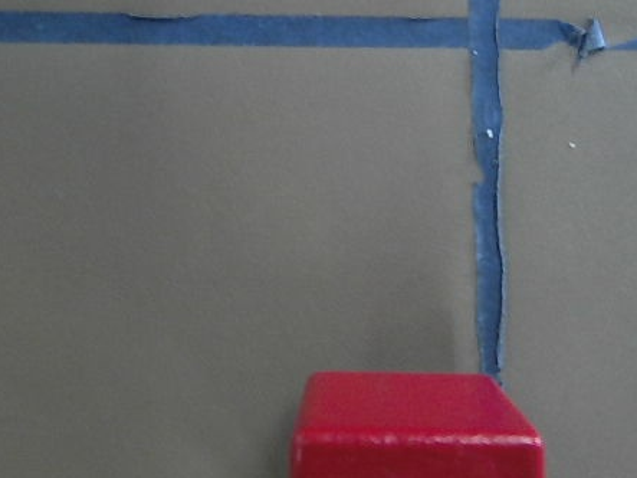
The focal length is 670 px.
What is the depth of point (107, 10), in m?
0.205
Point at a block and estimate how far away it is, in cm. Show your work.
Pixel: (383, 438)
Edge pixels: (294, 439), (539, 439)
Size in the image = 539 - 294 = 245 px
Actual size: about 5.0 cm
Distance = focal length * actual size / size in the image = 670 * 5.0 / 245 = 13.7 cm
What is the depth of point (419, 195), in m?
0.202
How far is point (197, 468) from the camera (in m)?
0.188
